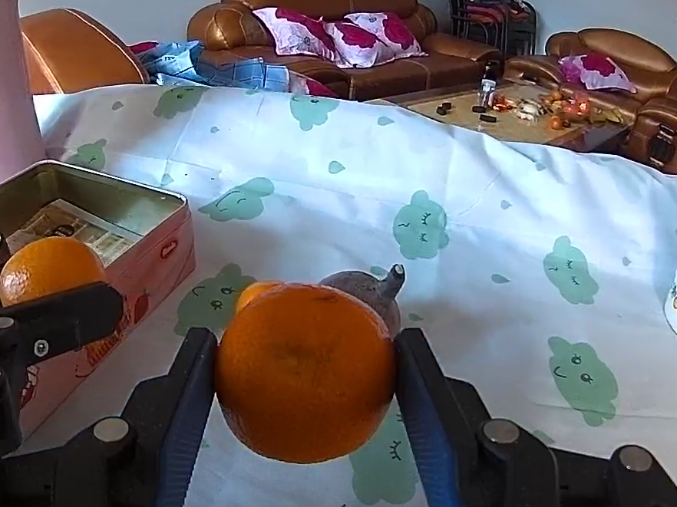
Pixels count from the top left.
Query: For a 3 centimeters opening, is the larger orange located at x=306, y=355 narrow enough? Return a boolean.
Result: false
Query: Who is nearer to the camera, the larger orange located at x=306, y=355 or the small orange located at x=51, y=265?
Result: larger orange
